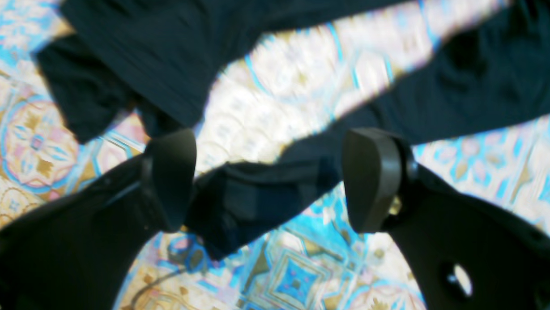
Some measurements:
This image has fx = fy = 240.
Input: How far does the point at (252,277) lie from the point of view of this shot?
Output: Around 20.9 cm.
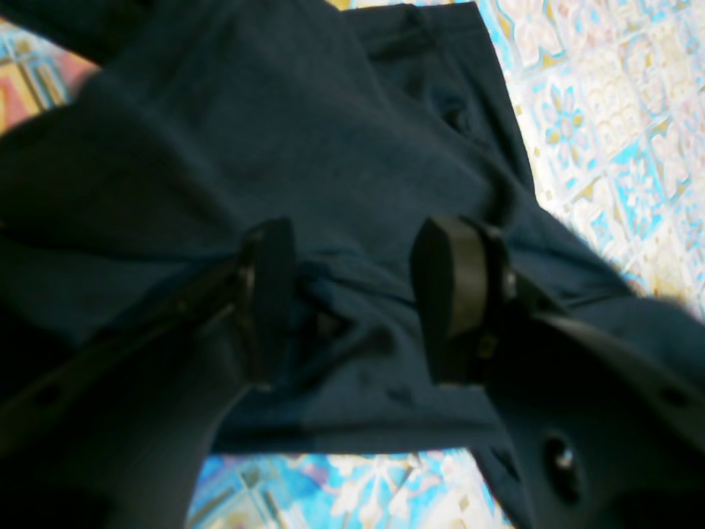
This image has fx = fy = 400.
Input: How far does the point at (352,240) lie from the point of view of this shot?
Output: Around 18.9 cm.
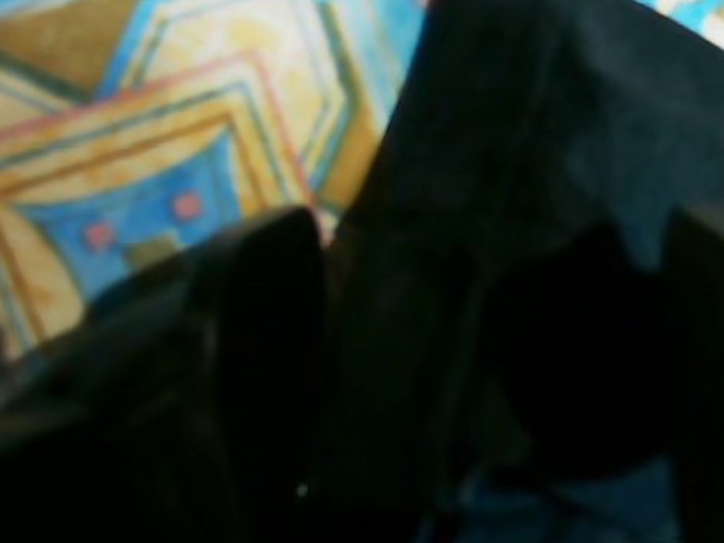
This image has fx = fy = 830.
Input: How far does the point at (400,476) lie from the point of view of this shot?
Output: Around 11.8 cm.
